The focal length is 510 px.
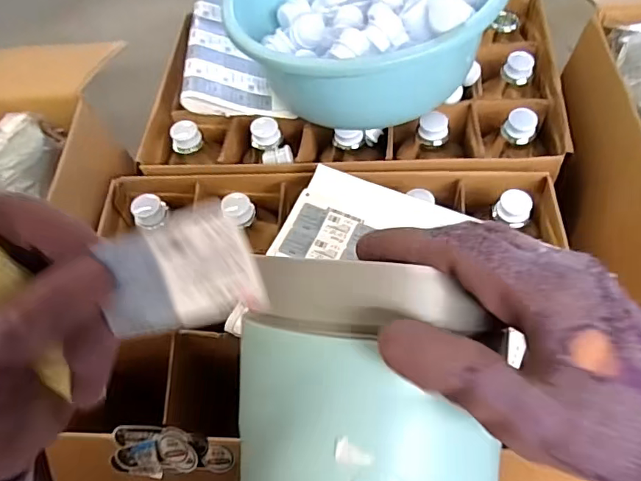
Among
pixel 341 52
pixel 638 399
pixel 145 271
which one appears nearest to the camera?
pixel 638 399

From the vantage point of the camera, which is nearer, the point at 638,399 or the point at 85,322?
the point at 638,399

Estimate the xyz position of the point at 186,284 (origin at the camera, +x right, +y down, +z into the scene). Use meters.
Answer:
(-0.048, 0.017, 0.186)

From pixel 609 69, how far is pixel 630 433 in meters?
0.63

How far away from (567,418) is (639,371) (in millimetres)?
29

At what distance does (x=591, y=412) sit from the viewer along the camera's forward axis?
16.2 cm

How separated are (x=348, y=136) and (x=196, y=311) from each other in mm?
576

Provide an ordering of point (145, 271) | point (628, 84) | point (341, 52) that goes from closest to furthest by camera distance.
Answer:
point (145, 271), point (341, 52), point (628, 84)

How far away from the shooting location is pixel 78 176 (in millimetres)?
680

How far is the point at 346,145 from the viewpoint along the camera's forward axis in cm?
73.0

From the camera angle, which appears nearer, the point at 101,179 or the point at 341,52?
the point at 341,52

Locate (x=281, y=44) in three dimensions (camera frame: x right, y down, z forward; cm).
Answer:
(-4.9, -24.8, 68.2)

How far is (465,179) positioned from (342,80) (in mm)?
206

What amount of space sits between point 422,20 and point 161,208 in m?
0.40

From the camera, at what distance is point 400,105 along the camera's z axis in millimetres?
703

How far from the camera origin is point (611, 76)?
2.147 feet

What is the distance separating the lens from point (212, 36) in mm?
817

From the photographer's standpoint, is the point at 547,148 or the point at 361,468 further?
the point at 547,148

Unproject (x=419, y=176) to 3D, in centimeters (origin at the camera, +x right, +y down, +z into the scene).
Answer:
(13.3, -8.3, 68.4)

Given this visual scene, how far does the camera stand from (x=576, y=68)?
0.72 meters

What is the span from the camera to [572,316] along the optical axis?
169 millimetres

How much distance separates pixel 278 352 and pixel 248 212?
0.46 metres

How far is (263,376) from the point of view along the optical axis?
22.8 cm
